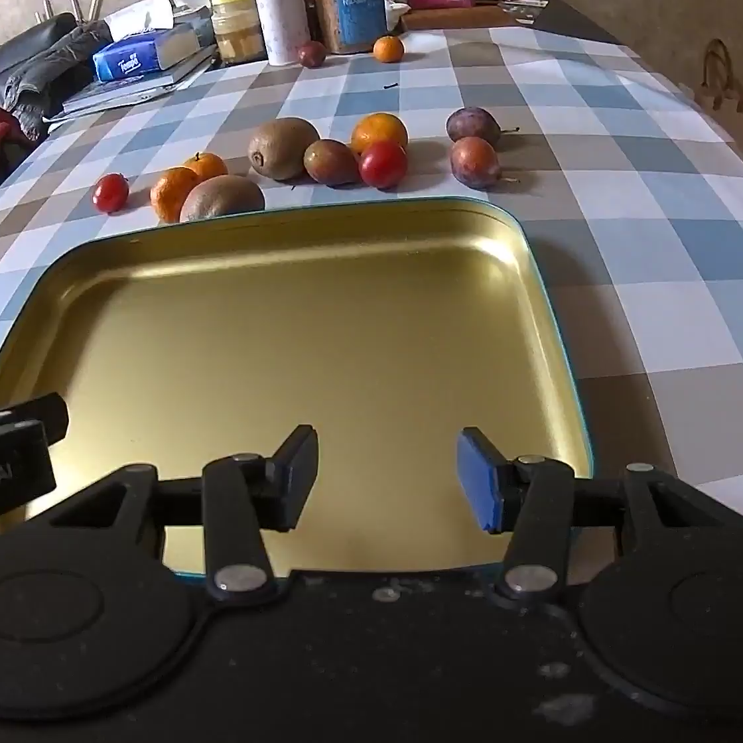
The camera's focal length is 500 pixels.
The gold tray @ <385, 325> is the target; the vertical direction the kiwi @ <278, 145> needs to travel in the image is down.
The way the tomato @ <381, 166> must go, vertically in the frame, to land at the gold tray @ <385, 325> is down.
